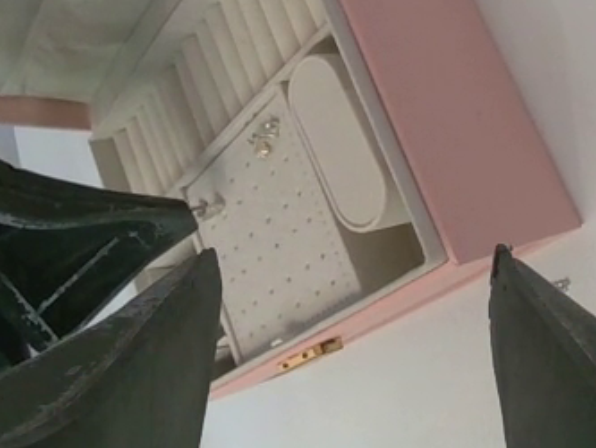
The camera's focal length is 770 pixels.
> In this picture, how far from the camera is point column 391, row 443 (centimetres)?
The camera is 42.6 centimetres from point column 391, row 443.
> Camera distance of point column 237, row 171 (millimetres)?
364 millimetres from the camera.
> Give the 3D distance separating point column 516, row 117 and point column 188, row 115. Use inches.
About 6.8 inches.
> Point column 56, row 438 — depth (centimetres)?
About 7.2 centimetres from the camera.
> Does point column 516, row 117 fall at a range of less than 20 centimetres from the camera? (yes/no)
no
